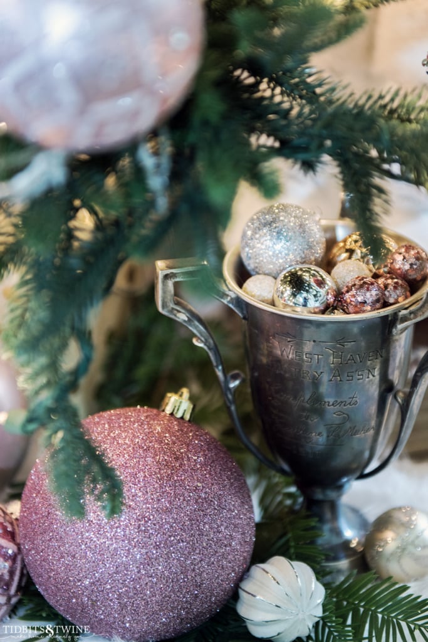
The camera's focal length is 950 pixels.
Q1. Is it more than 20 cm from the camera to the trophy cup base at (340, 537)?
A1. yes

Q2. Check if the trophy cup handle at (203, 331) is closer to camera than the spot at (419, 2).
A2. yes

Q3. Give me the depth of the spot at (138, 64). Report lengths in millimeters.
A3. 333

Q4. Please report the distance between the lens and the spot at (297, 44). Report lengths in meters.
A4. 0.348

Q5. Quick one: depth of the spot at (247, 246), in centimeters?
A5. 45.1

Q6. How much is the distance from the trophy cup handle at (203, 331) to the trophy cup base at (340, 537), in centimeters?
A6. 13.5

